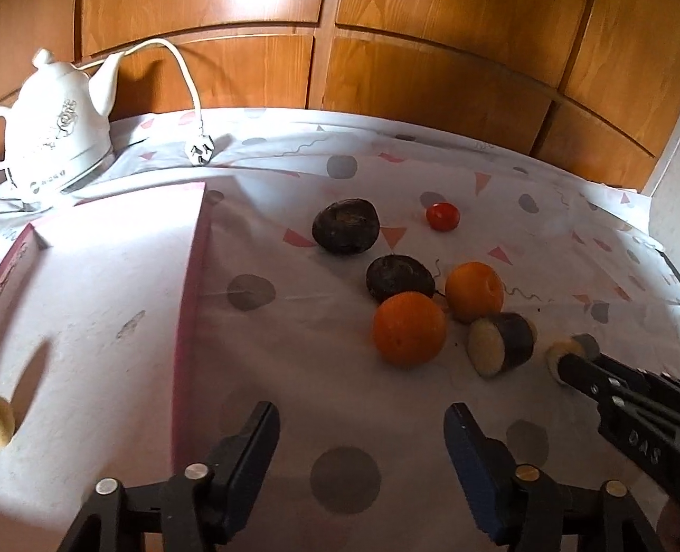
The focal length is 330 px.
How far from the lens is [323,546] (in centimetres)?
9.5

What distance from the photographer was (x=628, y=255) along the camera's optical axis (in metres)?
0.357

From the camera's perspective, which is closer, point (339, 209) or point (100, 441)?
point (100, 441)

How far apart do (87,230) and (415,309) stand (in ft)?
0.872

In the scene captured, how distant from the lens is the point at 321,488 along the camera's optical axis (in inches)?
4.50

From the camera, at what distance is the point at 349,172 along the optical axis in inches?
12.51

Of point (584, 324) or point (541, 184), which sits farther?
point (541, 184)

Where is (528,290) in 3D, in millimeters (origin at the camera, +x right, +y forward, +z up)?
(159, 242, -8)

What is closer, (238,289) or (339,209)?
(238,289)

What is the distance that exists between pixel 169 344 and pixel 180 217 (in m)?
0.119

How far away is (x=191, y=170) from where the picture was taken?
0.893 feet

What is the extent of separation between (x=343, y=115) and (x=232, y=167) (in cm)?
19.4

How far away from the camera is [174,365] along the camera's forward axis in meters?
0.114

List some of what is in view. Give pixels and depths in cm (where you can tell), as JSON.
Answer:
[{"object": "white kettle", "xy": [55, 128]}, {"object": "pink-rimmed white tray", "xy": [189, 291], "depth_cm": 15.9}]

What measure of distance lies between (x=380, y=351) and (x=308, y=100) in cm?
40.1

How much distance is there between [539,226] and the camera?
0.329 metres

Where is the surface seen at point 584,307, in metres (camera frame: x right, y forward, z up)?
(0.224, 0.236, -0.021)

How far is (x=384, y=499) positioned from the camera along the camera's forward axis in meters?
0.113
